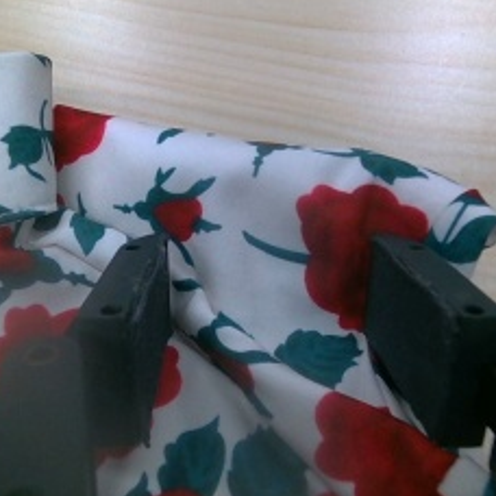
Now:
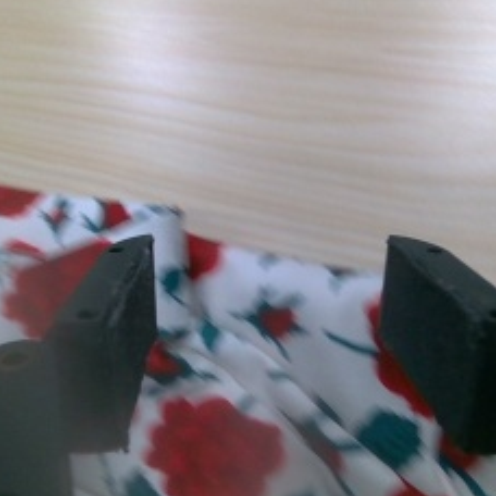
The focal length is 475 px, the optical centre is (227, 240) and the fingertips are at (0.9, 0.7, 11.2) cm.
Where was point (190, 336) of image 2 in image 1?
[57, 229]
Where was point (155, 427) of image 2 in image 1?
out of view
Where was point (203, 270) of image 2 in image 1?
[78, 147]
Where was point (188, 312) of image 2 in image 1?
[52, 195]
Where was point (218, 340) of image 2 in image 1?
[97, 238]
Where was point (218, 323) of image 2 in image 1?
[97, 216]
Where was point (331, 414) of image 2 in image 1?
[245, 327]
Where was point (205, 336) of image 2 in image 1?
[79, 232]
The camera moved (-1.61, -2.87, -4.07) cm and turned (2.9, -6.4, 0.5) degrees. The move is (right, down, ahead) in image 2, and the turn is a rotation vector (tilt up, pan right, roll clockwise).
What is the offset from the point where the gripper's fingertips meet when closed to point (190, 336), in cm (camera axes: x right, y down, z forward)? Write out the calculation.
Same point in image 1: (57, 229)
Lens distortion: small
Corrected for the turn = (57, 229) rotated by (-2.9, 6.4, -0.5) degrees = (115, 254)
Parallax in y = 254 - 336 = -82 px
Pixels from centre = 254 - 240 = 14 px
Depth = (focal length * move down - pixels from centre * move ahead) / parallax = (475 * (-2.87) - 14 * (-4.07)) / (-82) = (-1363.25 - (-56.98)) / (-82) = -1306.27 / (-82) = 15.9 cm
Right of the camera = (x - centre x) * depth / focal length = (190 - 227) * 15.9 / 475 = -1.2 cm
Down from the camera = (y - centre y) * depth / focal length = (336 - 240) * 15.9 / 475 = 3.2 cm
Offset = (right, down, depth) - fingertips = (-1.2, 3.2, 15.9) - (0.9, 0.7, 11.2) = (-2.1, 2.5, 4.7) cm
Between the fingers? no
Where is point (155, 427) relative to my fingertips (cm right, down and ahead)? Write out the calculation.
Same point in image 1: out of view, so can't triangulate
Depth ~ 14.0 cm
Right of the camera = (x - centre x) * depth / focal length = (155 - 227) * 14.0 / 475 = -2.1 cm
Down from the camera = (y - centre y) * depth / focal length = (427 - 240) * 14.0 / 475 = 5.5 cm
Offset = (right, down, depth) - fingertips = (-2.1, 5.5, 14.0) - (0.9, 0.7, 11.2) = (-3.0, 4.8, 2.8) cm
Between the fingers? no
